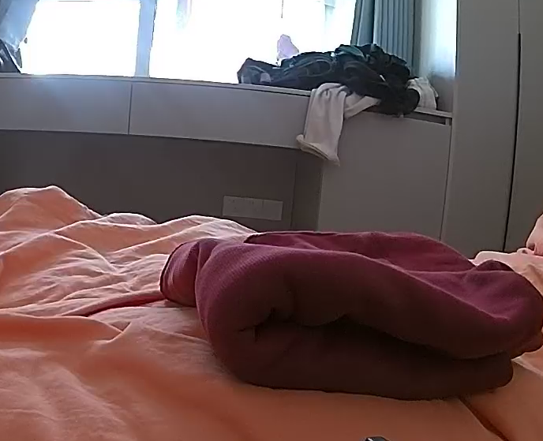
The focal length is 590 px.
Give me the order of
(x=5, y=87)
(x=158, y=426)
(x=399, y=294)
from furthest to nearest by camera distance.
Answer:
(x=5, y=87), (x=399, y=294), (x=158, y=426)

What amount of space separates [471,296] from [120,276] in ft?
1.238

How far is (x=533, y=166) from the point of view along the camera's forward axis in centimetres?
215.1

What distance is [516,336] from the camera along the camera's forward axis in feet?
0.990

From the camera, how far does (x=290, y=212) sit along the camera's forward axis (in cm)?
256.6

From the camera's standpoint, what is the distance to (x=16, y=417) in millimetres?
226

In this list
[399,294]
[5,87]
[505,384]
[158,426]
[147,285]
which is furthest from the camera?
[5,87]

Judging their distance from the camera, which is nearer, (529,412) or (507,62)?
(529,412)

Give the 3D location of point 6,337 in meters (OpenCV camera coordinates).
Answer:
(-0.152, 0.066, 0.312)

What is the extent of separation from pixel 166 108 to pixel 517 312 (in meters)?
1.797

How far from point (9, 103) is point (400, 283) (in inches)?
76.42

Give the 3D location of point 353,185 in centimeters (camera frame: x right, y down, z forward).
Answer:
(28.9, -12.4, 205.9)

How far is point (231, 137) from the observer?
6.607 ft

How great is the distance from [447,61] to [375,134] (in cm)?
45.8

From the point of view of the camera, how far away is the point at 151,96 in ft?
6.472

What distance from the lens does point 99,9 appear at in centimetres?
258.3

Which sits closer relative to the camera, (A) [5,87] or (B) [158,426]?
(B) [158,426]

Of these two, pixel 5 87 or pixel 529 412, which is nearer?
pixel 529 412

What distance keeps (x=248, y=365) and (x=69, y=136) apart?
230.6 cm

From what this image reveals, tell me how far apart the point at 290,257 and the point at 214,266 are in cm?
4.2

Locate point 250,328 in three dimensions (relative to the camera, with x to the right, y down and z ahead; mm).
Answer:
(-10, 52, 284)

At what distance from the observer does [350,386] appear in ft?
0.984

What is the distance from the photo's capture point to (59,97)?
75.99 inches
